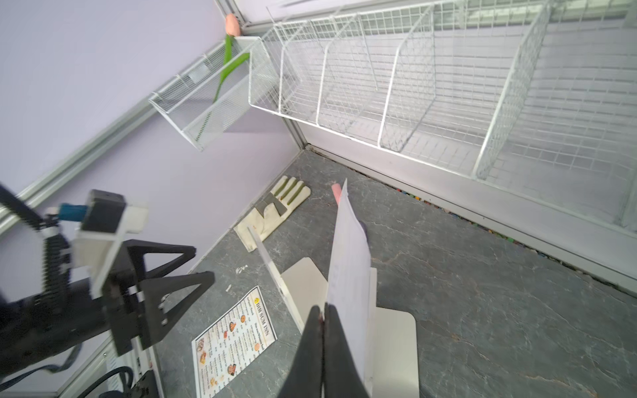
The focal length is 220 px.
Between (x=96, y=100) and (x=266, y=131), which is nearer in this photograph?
(x=96, y=100)

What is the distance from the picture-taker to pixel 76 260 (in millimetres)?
199

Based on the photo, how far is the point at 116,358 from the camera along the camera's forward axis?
2.024ft

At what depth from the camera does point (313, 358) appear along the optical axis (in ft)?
0.22

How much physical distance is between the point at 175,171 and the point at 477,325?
30.10 inches

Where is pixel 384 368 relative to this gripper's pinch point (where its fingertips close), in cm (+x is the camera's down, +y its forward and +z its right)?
(23.9, 29.9, 11.3)

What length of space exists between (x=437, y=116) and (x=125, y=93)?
666mm

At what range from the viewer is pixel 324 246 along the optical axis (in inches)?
22.89

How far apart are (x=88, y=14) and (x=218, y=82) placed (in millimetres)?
247

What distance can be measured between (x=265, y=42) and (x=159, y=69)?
0.849 ft

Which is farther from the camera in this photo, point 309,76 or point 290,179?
point 290,179

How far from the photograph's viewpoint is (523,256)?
41.5 centimetres

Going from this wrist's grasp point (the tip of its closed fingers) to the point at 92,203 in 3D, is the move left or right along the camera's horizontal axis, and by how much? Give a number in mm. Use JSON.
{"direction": "left", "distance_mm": 203}

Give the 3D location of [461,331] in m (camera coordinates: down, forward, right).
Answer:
(0.224, 0.388, 0.247)

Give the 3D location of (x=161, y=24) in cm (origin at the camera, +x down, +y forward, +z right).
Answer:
(-35.9, 50.8, -36.3)

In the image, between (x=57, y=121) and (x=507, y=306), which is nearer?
(x=507, y=306)

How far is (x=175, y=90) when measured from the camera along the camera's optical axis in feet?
1.78

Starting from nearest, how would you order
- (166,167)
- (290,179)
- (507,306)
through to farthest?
(507,306) → (166,167) → (290,179)

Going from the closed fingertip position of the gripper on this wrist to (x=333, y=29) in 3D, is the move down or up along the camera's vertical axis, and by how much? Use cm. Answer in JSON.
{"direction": "up", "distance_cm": 31.6}

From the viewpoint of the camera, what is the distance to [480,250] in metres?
0.45

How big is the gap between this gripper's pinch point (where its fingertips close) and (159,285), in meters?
0.23

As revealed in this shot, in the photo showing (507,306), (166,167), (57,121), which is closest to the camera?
(507,306)

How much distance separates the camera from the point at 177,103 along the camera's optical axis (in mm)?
543

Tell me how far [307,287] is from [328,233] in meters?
0.14

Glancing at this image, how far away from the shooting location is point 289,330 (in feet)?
1.62

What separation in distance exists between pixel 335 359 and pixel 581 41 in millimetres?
354

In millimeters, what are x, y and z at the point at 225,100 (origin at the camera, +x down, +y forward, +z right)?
(-198, 510, -217)
